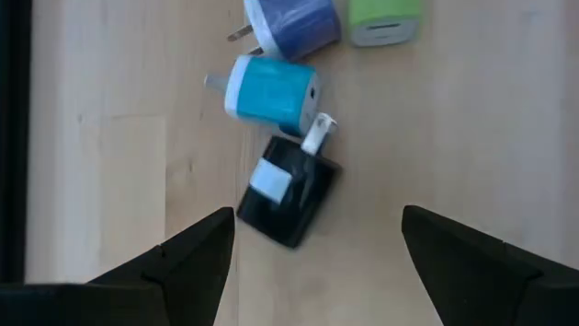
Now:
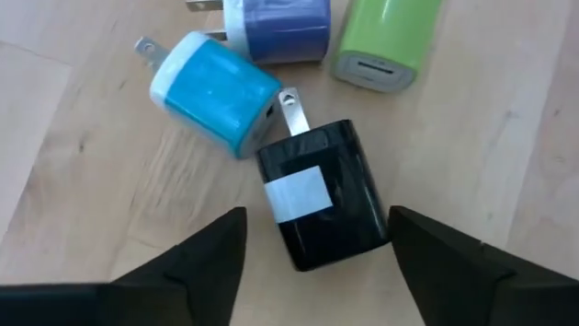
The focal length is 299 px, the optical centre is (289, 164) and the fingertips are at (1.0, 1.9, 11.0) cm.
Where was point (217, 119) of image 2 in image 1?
[276, 111]
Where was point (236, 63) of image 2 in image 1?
[276, 66]
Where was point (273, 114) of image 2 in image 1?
[316, 95]
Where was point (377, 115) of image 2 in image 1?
[401, 63]
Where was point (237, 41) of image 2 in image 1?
[271, 50]
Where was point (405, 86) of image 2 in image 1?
[415, 30]
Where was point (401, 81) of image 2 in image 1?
[410, 28]
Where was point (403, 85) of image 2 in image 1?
[412, 31]
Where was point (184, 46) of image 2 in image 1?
[237, 69]
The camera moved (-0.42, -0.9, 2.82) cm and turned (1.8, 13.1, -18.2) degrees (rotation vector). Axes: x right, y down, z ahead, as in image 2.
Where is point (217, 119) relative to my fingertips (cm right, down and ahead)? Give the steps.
Match in image 1: (276, 111)
Lens distortion: small
With the camera's turn undone = (276, 111) rotated by (-1.8, -13.1, 18.2) degrees = (224, 107)
Disparity in y = 107 − 119 = -12 px
Pixels from centre = 107 − 164 = -57 px
Depth = (focal length × move down − pixels from centre × move ahead) ÷ disparity = (299 × (-0.9) − (-57) × 2.82) ÷ (-12) = (-269.1 − (-160.74)) ÷ (-12) = -108.36 ÷ (-12) = 9.0 cm
Right of the camera = (x − centre x) × depth ÷ focal length = (217 − 289) × 9.0 ÷ 299 = -2.2 cm
Down from the camera = (y − centre y) × depth ÷ focal length = (119 − 164) × 9.0 ÷ 299 = -1.4 cm
Offset = (right, down, depth) − fingertips = (-2.2, -1.4, 9.0) − (1.0, 1.9, 11.0) = (-3.2, -3.3, -2.0) cm
Between the fingers? no
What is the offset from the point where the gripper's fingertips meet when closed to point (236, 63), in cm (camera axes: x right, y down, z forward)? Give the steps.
Match in image 1: (276, 66)
Lens distortion: small
With the camera's turn undone = (276, 66) rotated by (-1.8, -13.1, 18.2) degrees = (238, 64)
Disparity in x = 238 − 236 = 2 px, too small to triangulate
Depth ≈ 9.3 cm
Right of the camera = (x − centre x) × depth ÷ focal length = (236 − 289) × 9.3 ÷ 299 = -1.6 cm
Down from the camera = (y − centre y) × depth ÷ focal length = (63 − 164) × 9.3 ÷ 299 = -3.1 cm
Offset = (right, down, depth) − fingertips = (-1.6, -3.1, 9.3) − (1.0, 1.9, 11.0) = (-2.6, -5.0, -1.7) cm
Between the fingers? no
